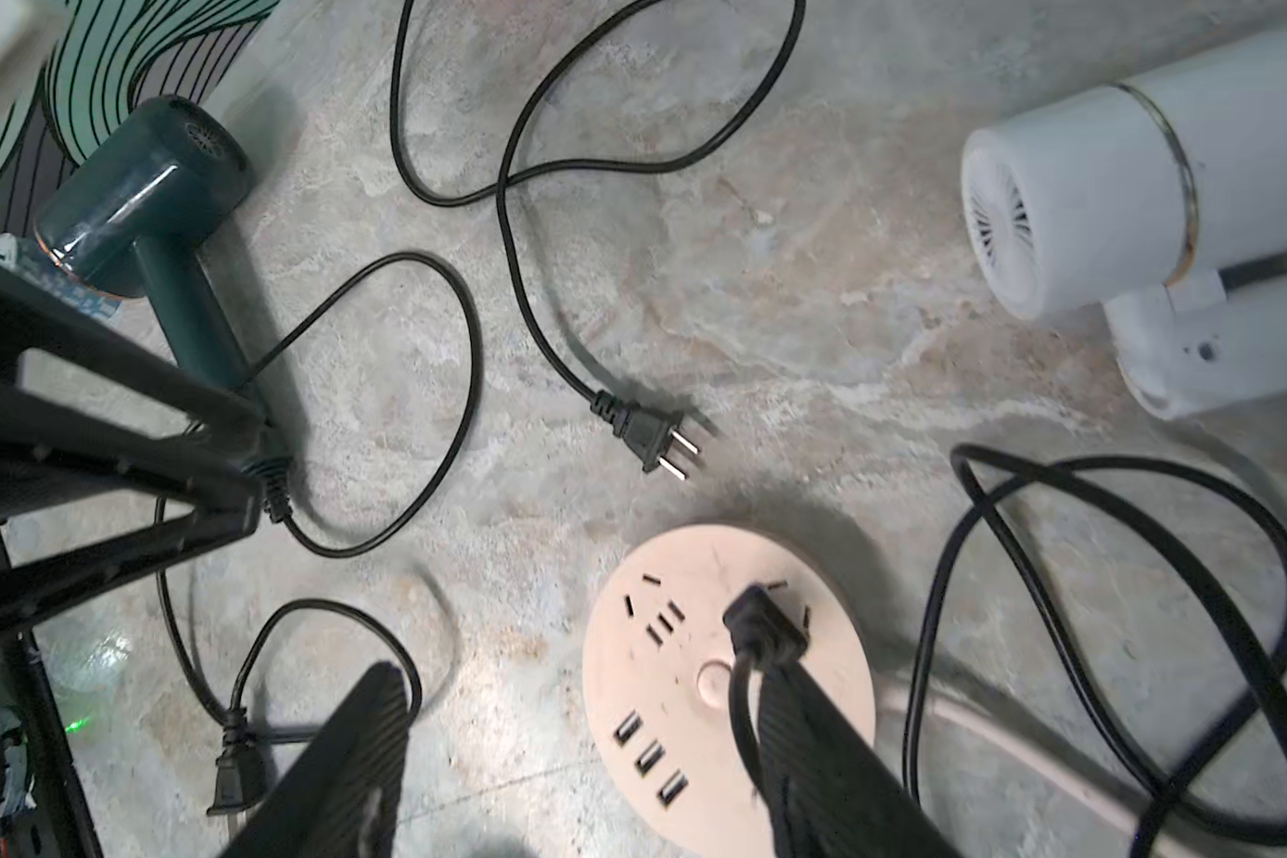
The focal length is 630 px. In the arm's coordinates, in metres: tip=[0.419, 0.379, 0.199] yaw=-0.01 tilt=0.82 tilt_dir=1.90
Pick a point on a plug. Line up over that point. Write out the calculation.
Plug: pixel (648, 432)
Spot straight below the gripper: (712, 612)
Error right in the image ≈ -0.026 m
Error up in the image ≈ 0.067 m
Image right, in the arm's axes = (cos(yaw), sin(yaw)) = (cos(-0.01), sin(-0.01)) = (1.000, -0.010)
Image up, in the arm's axes = (-sin(yaw), cos(yaw)) = (0.010, 1.000)
Move = error right · image right + error up · image up = -0.026 · (1.000, -0.010) + 0.067 · (0.010, 1.000) = (-0.025, 0.067) m
Target = tip + move = (0.419, 0.379) + (-0.025, 0.067) = (0.394, 0.446) m
Length of the move = √((-0.025)² + 0.067²) = 0.072 m
Lined up before moving (within 0.02 m)? 0.072 ≥ 0.02, so no
